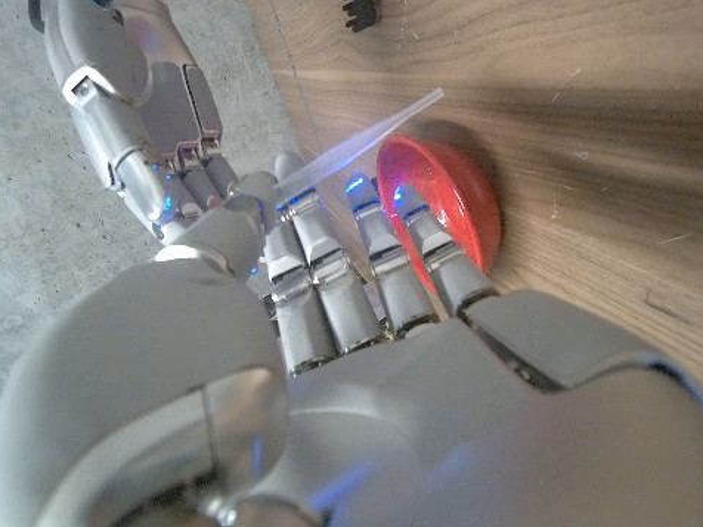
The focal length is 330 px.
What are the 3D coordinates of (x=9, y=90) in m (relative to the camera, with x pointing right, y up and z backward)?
(-0.692, 0.321, -0.688)

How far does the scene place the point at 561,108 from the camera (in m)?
0.20

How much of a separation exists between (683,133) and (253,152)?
91.9 centimetres

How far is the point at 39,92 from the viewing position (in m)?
0.71

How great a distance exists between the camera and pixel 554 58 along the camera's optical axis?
0.19 m

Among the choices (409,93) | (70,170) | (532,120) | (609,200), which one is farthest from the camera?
(70,170)

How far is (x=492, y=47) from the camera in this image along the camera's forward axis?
225 mm

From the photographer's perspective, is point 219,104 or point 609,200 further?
point 219,104

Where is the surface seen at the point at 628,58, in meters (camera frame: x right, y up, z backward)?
(0.132, 0.090, -0.158)

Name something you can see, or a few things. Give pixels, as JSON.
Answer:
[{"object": "hair clip", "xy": [362, 12]}, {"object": "clear plastic pipette", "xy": [367, 136]}]

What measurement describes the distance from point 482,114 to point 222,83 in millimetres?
795

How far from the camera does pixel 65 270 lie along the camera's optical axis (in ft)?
2.73

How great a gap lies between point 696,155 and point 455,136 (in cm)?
17.5

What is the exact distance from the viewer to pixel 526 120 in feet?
0.74

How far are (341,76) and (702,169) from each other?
421mm

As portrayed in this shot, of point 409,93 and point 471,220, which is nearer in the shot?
point 471,220

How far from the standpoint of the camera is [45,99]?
2.343ft

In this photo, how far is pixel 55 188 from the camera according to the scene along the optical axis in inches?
30.19
